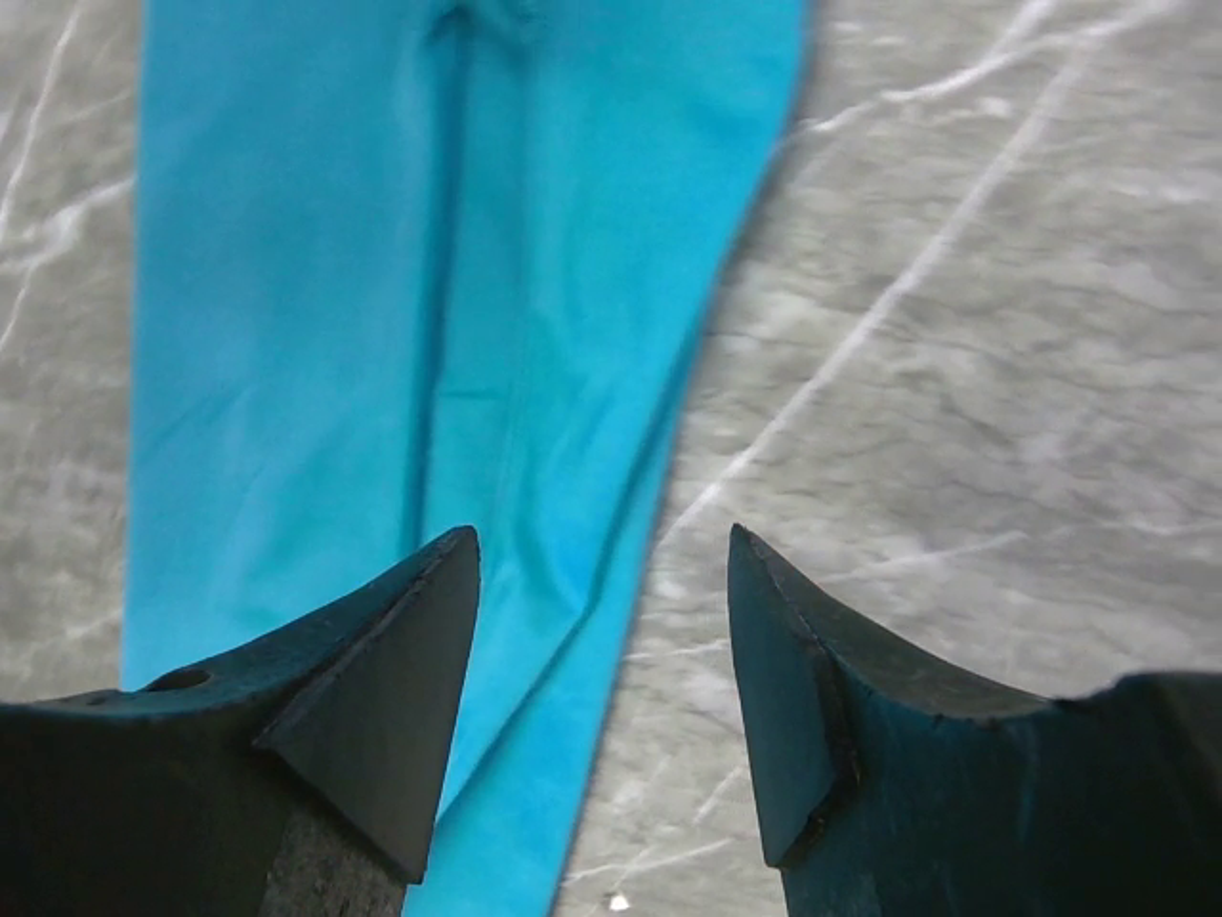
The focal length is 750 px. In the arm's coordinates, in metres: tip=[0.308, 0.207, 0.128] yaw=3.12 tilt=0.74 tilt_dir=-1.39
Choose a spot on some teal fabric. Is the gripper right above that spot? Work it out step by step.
Teal fabric: at (434, 228)
Spot straight below the gripper: (677, 459)
Error right in the picture ≈ -0.083 m
Error up in the picture ≈ 0.079 m
Picture right, in the arm's axes = (cos(yaw), sin(yaw)) = (cos(3.12), sin(3.12)) = (-1.000, 0.022)
Picture up, in the arm's axes = (-sin(yaw), cos(yaw)) = (-0.022, -1.000)
Move = error right × picture right + error up × picture up = -0.083 × (-1.000, 0.022) + 0.079 × (-0.022, -1.000) = (0.081, -0.081) m
New position = tip + move = (0.308, 0.207) + (0.081, -0.081) = (0.389, 0.126) m
Distance to move = √(0.081² + (-0.081)²) = 0.115 m
Lined up (within 0.02 m)? 0.115 ≥ 0.02, so no
